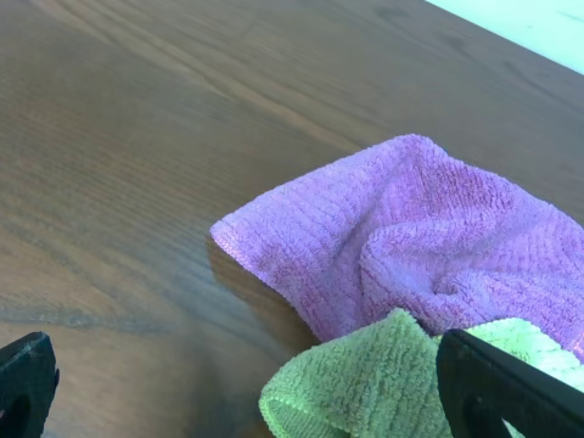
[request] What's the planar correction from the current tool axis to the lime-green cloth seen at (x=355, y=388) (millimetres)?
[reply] 42 mm right; 46 mm down.
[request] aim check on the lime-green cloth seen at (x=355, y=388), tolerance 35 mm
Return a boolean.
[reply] False
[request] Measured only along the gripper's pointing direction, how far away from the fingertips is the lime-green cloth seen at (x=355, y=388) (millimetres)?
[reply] 33 mm.
